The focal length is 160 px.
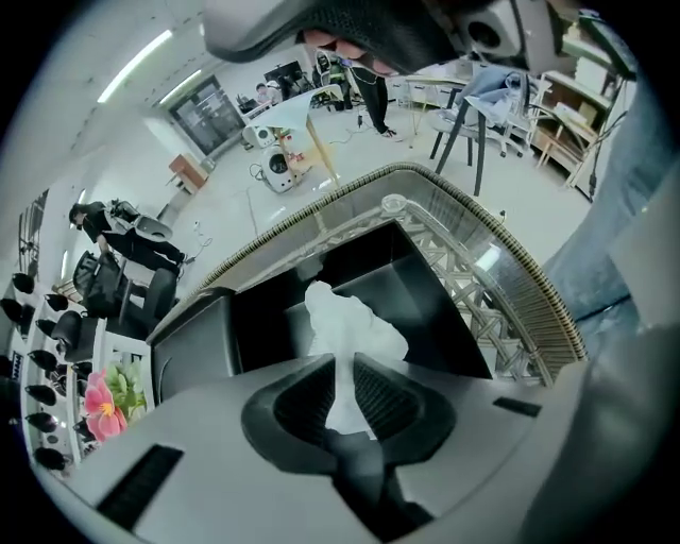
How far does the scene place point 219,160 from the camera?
11.420 ft

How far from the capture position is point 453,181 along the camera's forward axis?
101.0 centimetres

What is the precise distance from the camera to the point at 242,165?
240.3 centimetres

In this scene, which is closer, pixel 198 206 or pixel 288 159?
pixel 288 159

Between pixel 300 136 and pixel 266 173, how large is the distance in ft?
1.677

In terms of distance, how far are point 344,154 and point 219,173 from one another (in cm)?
319.3

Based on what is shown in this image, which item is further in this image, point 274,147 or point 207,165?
point 207,165

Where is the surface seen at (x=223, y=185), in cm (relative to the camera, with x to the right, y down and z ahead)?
(-205.9, -156.2, 223.2)

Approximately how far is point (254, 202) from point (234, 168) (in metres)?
1.980

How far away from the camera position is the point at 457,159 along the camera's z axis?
109.3 centimetres

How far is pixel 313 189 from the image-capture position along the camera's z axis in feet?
4.450

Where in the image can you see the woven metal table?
(480,290)

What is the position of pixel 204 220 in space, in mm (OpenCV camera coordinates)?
(-1986, -786, 1856)

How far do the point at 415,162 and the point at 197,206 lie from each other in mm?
3556

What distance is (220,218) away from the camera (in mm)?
1691

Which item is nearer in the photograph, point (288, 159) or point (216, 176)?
point (288, 159)

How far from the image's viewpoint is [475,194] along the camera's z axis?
902mm

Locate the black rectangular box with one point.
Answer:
(425, 303)

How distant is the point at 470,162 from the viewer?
100.0cm
